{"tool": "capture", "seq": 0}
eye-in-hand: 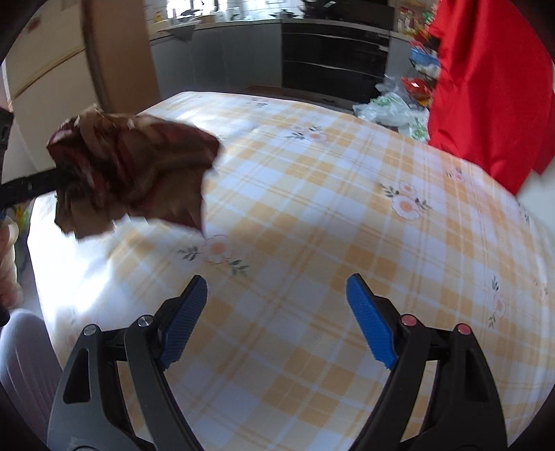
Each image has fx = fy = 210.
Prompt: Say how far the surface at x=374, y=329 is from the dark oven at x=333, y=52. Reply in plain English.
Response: Straight line: 188.3 centimeters.

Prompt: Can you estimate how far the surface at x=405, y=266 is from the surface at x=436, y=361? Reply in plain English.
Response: The distance is about 9.7 centimeters.

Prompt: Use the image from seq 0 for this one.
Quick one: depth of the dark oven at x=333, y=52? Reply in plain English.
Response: It's 126.7 centimeters away.

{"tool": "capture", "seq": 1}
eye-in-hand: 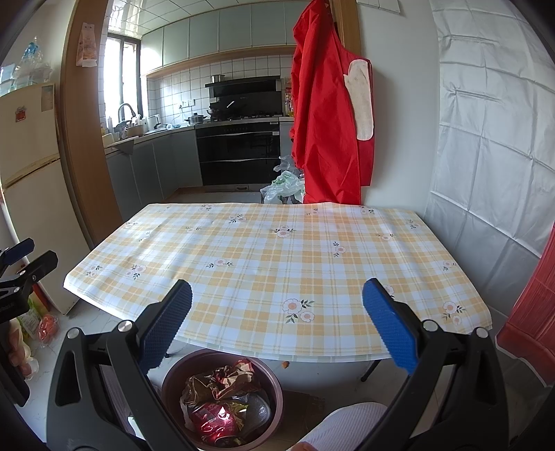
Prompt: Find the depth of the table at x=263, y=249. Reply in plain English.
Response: It's roughly 57.6 centimeters from the lens.

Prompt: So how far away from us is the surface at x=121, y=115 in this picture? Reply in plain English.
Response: Estimated at 171.3 centimeters.

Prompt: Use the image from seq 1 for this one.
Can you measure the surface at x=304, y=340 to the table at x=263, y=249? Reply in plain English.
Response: Roughly 28.8 centimeters.

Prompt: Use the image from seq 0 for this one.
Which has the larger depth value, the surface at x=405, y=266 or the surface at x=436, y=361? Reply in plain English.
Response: The surface at x=405, y=266 is further.

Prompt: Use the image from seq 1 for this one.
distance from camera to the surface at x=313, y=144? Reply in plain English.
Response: It's 69.7 centimeters away.

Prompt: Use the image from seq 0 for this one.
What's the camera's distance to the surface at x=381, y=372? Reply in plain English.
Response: I'd say 11.7 centimeters.

